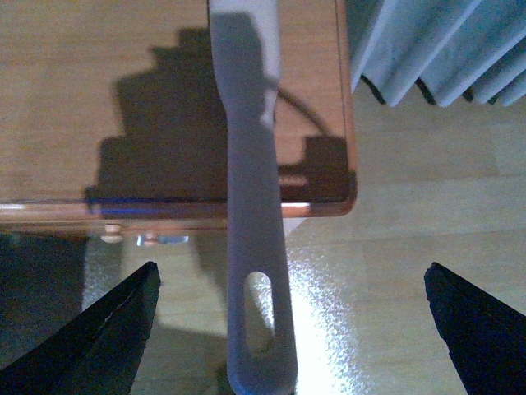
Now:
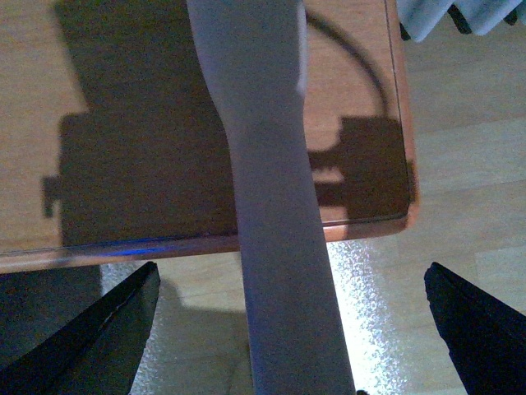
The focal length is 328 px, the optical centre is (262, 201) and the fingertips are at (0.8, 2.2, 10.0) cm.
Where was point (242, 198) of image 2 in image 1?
[232, 159]
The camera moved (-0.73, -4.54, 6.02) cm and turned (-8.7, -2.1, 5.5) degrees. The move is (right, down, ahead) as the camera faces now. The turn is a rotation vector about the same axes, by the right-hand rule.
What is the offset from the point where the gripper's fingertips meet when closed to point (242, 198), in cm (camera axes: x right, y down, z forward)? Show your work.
Match in image 1: (232, 159)
Lens distortion: small
Corrected for the turn = (232, 159) rotated by (8.7, 2.1, -5.5) degrees = (237, 110)
Disparity in y = 110 - 198 = -88 px
Pixels from centre = 110 - 201 = -91 px
Depth = (focal length * move down - pixels from centre * move ahead) / disparity = (328 * (-4.54) - (-91) * 6.02) / (-88) = (-1489.12 - (-547.82)) / (-88) = -941.3 / (-88) = 10.7 cm
Right of the camera = (x - centre x) * depth / focal length = (242 - 262) * 10.7 / 328 = -0.7 cm
Down from the camera = (y - centre y) * depth / focal length = (198 - 201) * 10.7 / 328 = -0.1 cm
Offset = (right, down, depth) - fingertips = (-0.7, -0.1, 10.7) - (0.8, 2.2, 10.0) = (-1.5, -2.3, 0.7) cm
If I closed now, would that point be between the fingertips? no
